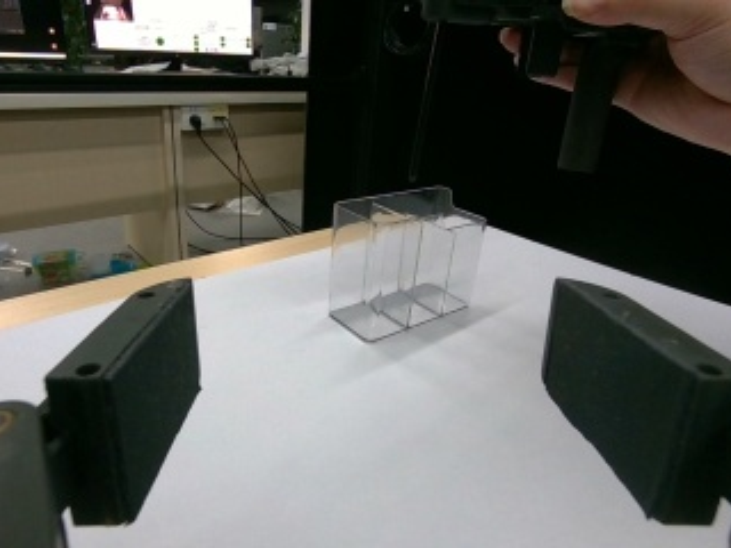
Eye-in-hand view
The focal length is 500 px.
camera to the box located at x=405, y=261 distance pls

39.0 cm

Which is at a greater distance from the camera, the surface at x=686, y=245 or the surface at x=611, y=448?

the surface at x=686, y=245

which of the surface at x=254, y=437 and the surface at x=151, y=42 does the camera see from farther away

the surface at x=151, y=42

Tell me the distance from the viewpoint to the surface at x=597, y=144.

32.3 cm

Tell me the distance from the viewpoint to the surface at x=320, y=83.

138.9 cm

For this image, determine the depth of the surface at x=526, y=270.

57.0 cm

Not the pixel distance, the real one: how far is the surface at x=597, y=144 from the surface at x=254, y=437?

28.0 cm

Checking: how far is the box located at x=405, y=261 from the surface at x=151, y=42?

176.7 cm

